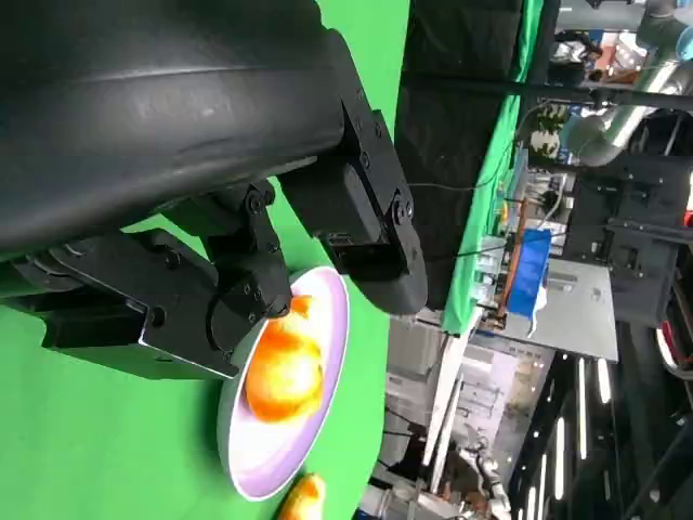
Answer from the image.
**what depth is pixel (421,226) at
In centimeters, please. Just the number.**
105.4

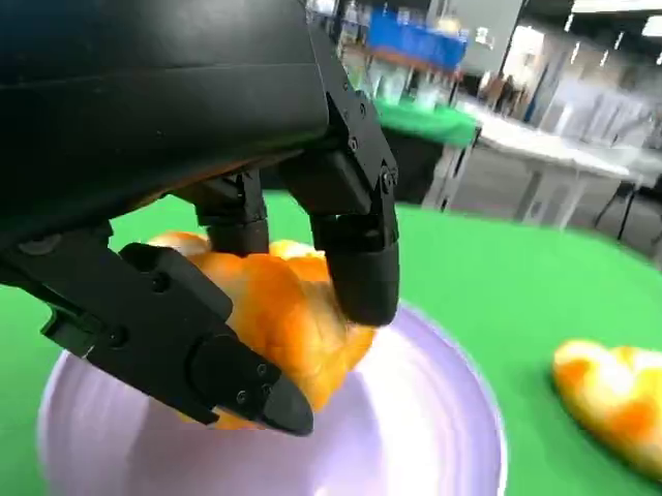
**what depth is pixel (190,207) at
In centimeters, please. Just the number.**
39.0

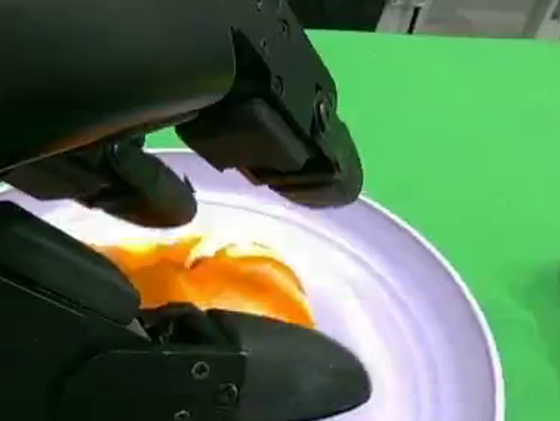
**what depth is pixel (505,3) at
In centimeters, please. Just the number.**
299.0

